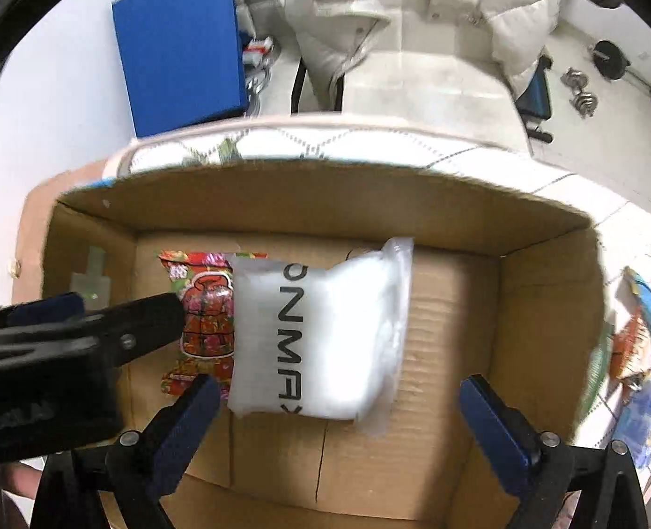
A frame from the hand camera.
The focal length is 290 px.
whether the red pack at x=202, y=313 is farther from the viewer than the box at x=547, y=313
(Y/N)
Y

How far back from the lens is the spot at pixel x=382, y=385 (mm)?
~146 millimetres

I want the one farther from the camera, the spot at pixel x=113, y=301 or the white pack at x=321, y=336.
the spot at pixel x=113, y=301

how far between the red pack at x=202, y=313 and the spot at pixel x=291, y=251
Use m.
~0.075 metres

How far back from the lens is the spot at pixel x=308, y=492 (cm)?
~18.4 centimetres

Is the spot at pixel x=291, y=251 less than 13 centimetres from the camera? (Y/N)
N

